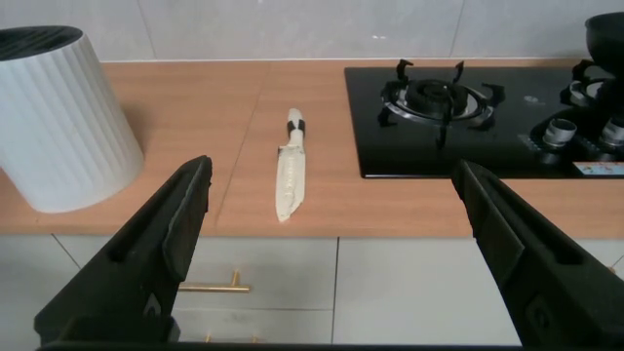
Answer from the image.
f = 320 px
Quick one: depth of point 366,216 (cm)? 41.3
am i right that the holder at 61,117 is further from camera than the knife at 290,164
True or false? False
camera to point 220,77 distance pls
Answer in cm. 71.0
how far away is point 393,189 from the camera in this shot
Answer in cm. 44.4
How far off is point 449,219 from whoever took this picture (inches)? 16.1
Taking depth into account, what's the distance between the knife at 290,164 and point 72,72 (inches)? 11.0
